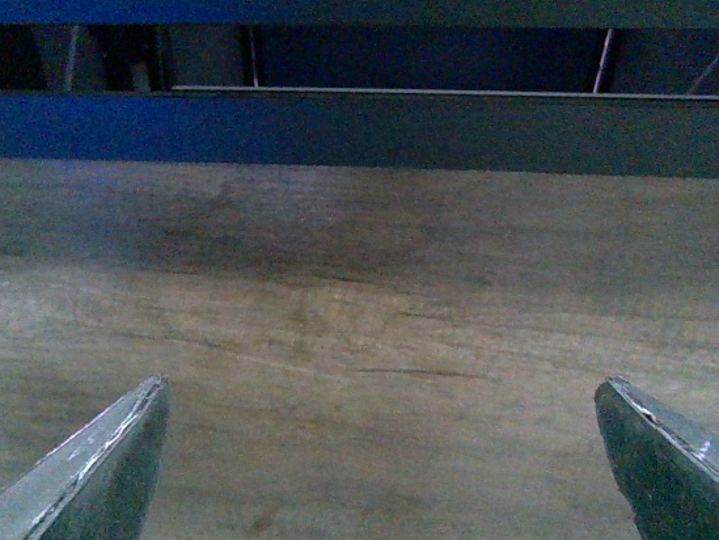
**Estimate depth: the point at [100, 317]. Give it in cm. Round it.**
27 centimeters

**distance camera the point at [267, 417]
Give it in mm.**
271 millimeters

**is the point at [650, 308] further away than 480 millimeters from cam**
no

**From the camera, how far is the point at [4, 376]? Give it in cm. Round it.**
27 centimeters

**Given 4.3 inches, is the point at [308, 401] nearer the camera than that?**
no

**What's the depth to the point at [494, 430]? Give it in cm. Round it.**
26 centimeters

